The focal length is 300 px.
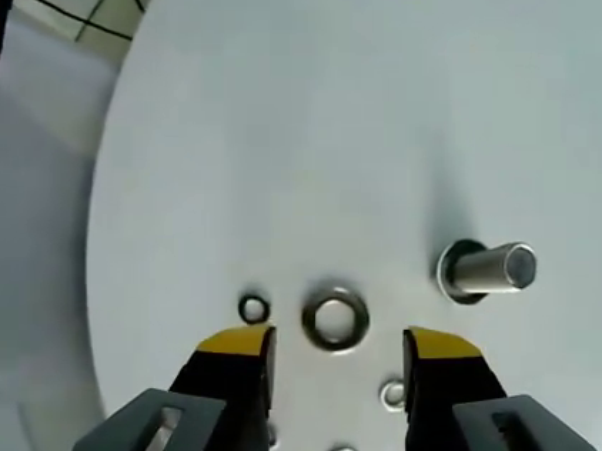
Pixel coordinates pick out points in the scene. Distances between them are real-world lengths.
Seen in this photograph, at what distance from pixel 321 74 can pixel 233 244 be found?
12.1 centimetres

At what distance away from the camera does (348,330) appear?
0.485ft

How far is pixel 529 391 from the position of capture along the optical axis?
12.4cm

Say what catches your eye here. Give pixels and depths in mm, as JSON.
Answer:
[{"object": "upright bolt", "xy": [485, 269], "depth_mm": 98}, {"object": "large washer", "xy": [337, 317], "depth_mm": 150}]

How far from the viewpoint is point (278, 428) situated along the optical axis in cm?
14.1

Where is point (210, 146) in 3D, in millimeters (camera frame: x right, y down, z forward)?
(-57, -48, 179)

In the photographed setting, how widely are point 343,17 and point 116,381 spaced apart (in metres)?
0.308

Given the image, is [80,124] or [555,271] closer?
[555,271]

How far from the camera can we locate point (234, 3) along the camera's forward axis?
0.208m

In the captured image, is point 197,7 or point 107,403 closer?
point 107,403

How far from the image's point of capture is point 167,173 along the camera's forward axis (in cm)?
17.9

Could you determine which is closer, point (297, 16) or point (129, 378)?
point (129, 378)

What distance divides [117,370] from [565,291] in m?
0.291

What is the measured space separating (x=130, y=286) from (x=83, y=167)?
110 millimetres

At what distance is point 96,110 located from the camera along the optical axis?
0.206 metres

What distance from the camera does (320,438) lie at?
0.137 metres

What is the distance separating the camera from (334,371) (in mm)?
144

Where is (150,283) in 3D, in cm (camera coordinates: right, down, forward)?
(-9.1, 3.6, 16.6)
